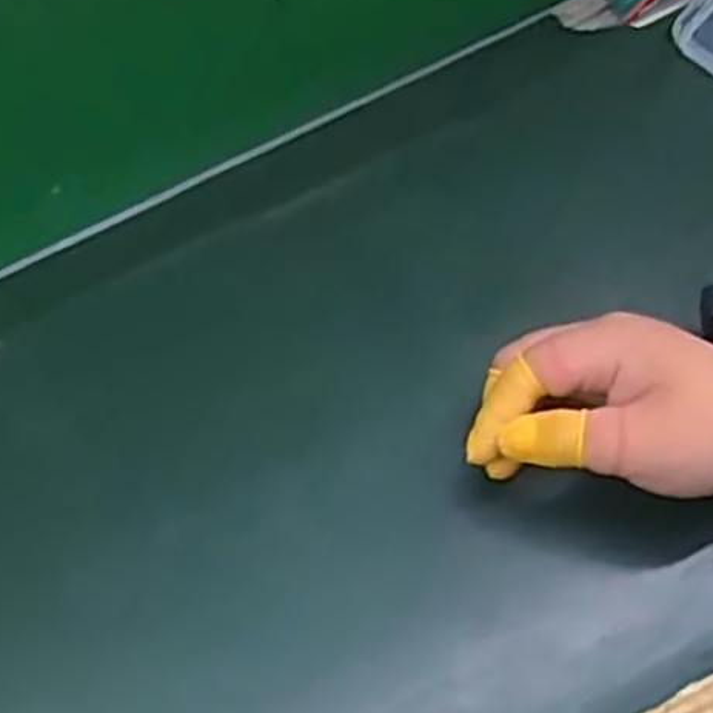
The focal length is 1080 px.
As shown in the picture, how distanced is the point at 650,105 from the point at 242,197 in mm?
247

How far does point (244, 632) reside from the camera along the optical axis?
517 mm

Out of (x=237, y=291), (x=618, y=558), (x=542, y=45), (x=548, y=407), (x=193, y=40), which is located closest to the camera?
(x=548, y=407)

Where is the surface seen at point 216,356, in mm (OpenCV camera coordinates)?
(-74, 0, 580)

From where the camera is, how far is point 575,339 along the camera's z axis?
47.3 centimetres

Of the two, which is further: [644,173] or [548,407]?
[644,173]

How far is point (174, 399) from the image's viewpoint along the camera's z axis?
0.569 metres

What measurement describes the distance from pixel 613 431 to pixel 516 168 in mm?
235

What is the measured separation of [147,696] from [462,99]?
0.380m

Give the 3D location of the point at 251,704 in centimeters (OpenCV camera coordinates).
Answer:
(-4.8, 16.2, 50.2)

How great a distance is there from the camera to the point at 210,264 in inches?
23.76

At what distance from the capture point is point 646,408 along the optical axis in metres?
0.449

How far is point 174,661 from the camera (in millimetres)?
511

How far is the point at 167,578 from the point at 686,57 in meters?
0.421

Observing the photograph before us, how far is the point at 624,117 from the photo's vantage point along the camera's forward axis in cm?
64.1

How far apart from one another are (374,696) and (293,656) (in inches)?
1.70

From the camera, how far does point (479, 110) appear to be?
648mm

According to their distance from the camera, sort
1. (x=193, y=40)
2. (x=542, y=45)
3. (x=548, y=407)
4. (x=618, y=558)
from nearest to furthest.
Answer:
(x=548, y=407)
(x=618, y=558)
(x=542, y=45)
(x=193, y=40)

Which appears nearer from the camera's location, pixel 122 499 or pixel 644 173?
pixel 122 499

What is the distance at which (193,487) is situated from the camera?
550 millimetres

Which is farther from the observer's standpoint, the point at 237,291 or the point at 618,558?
the point at 237,291

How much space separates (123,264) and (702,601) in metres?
0.351

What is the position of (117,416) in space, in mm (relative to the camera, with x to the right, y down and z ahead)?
(-122, 31, 564)
